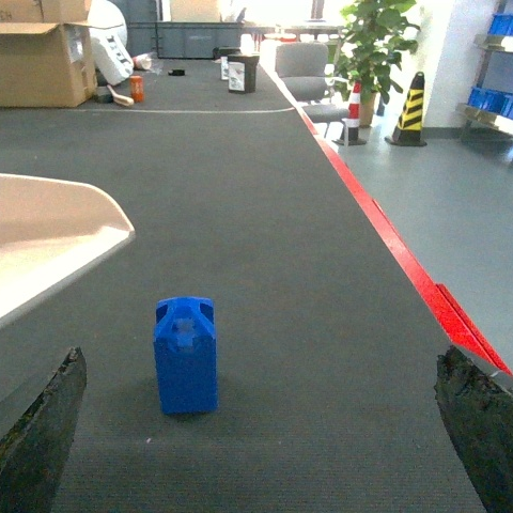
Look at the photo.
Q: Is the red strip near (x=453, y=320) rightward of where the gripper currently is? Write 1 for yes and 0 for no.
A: 1
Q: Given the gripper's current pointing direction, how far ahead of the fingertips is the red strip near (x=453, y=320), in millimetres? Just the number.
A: 288
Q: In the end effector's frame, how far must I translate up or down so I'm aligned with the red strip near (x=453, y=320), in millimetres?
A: down by 208
